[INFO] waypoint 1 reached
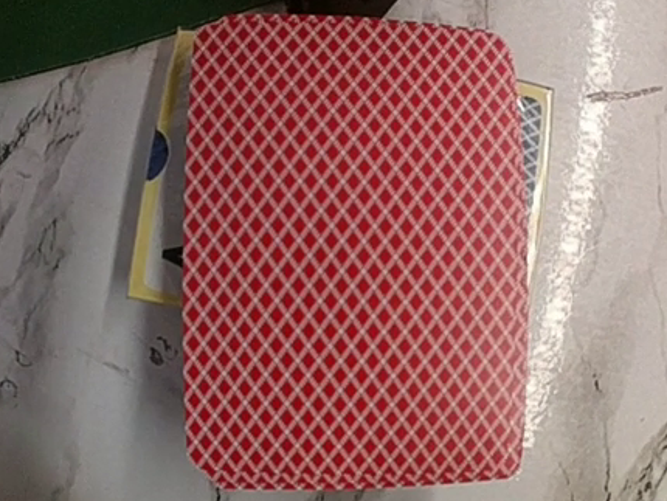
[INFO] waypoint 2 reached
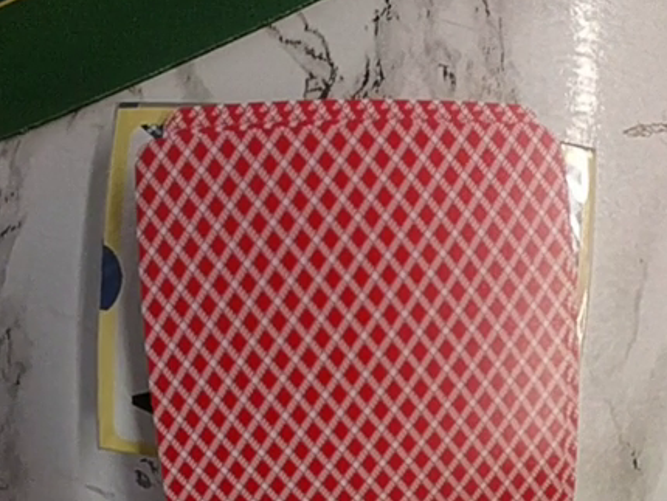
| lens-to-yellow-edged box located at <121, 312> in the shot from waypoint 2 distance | 9 cm. |
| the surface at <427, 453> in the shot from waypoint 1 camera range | 9 cm. |
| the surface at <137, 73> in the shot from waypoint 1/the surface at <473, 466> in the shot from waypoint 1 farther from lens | The surface at <137, 73> in the shot from waypoint 1. |
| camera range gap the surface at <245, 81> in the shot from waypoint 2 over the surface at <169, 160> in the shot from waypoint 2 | 4 cm. |
